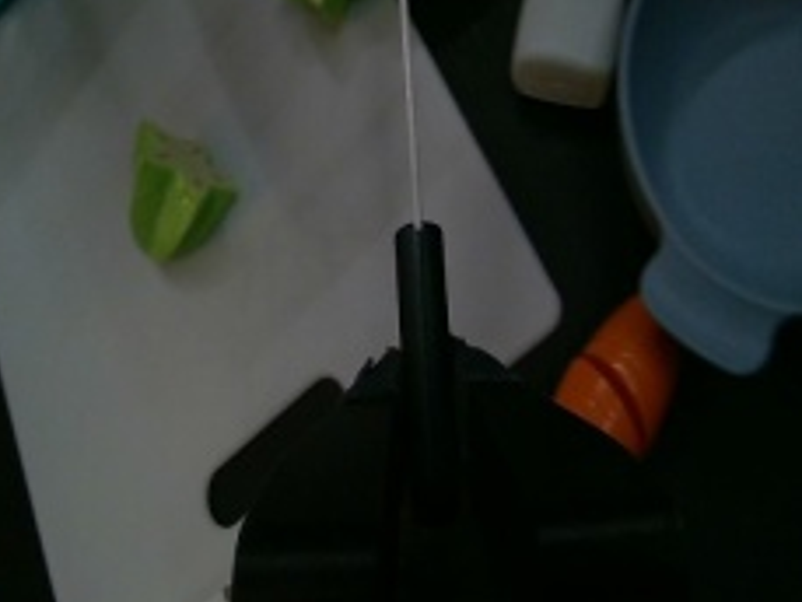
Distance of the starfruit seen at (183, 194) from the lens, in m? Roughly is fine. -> It's roughly 0.26 meters from the lens.
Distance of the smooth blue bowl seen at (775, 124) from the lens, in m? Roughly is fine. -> It's roughly 0.22 meters from the lens.
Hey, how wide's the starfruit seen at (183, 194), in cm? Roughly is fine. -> roughly 5 centimeters
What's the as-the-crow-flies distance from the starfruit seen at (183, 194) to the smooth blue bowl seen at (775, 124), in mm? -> Roughly 256 millimeters in a straight line.
